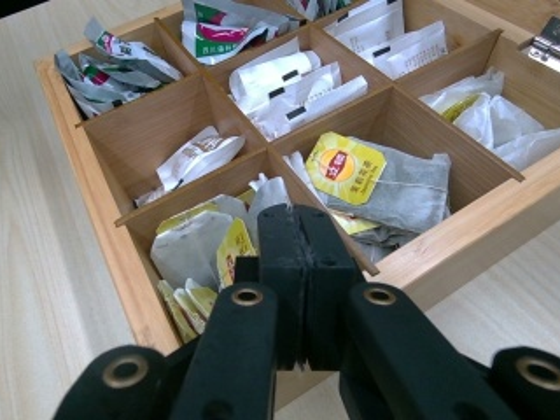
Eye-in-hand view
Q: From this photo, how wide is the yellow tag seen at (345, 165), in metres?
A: 0.031 m
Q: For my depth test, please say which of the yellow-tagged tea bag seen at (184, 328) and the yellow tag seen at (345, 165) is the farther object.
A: The yellow tag is the farther one.
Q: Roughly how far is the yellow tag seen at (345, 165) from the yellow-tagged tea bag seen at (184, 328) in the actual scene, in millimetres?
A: Around 97 mm.
